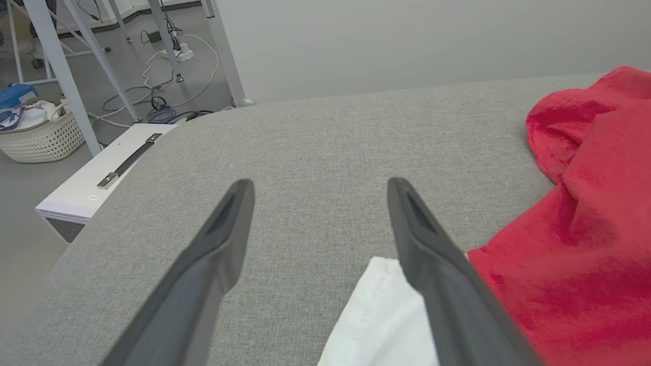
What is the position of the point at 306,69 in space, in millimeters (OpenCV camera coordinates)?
(-38, -234, 674)

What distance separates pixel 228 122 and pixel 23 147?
44.28 inches

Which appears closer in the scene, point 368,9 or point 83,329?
point 83,329

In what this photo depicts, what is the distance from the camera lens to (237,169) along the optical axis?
34.3 centimetres

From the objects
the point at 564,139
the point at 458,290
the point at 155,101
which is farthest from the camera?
the point at 155,101

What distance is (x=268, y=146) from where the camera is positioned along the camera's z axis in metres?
0.362

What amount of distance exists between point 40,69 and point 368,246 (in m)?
2.583

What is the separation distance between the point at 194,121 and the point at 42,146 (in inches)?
39.06

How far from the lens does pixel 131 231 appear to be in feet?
1.002

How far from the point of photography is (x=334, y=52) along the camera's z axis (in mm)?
645

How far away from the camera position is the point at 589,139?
0.823 ft

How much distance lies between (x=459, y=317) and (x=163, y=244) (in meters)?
0.274

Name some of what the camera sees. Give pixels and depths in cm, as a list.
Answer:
- wicker basket [36, 133]: 104.8 cm

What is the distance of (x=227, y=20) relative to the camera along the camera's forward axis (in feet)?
2.024

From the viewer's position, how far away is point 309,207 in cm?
28.4

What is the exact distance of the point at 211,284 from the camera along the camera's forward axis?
7.1 centimetres

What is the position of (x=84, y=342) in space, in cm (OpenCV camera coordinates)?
(-17.0, 11.3, 22.7)

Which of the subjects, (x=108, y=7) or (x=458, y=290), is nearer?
(x=458, y=290)
